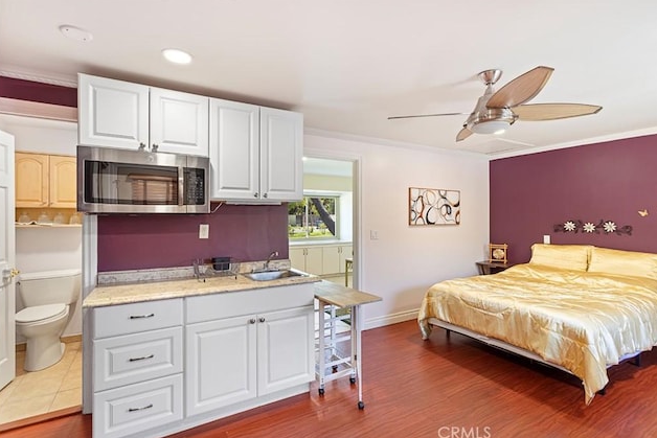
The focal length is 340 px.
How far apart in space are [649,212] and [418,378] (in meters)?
3.24

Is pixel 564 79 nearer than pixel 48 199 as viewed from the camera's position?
Yes

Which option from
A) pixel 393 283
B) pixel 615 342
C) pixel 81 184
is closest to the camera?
pixel 81 184

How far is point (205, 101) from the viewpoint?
99.7 inches

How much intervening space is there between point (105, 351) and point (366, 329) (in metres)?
2.79

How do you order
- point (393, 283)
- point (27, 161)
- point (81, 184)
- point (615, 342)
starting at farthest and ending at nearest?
point (393, 283) > point (27, 161) > point (615, 342) > point (81, 184)

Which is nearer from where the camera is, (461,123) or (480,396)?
(480,396)

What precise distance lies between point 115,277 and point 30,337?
4.05ft

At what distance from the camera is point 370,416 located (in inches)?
93.3

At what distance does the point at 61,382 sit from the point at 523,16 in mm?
4086

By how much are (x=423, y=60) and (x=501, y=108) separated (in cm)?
62

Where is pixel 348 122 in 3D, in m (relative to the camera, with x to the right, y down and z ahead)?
(0.21, -0.99, 3.50)

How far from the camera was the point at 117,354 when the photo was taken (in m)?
2.01

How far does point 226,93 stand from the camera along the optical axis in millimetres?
2705

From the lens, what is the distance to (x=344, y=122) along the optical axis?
138 inches

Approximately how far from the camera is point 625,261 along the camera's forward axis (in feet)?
11.7

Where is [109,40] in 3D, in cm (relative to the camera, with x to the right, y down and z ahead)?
(-123, -101, 192)

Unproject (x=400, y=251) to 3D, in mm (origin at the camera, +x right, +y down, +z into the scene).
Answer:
(929, 420, 4421)

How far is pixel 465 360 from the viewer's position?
10.7 feet

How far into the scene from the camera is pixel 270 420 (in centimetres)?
233

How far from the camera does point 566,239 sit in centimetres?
444

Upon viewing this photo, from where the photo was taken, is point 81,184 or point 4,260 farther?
point 4,260

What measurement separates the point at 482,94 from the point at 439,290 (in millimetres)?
1962
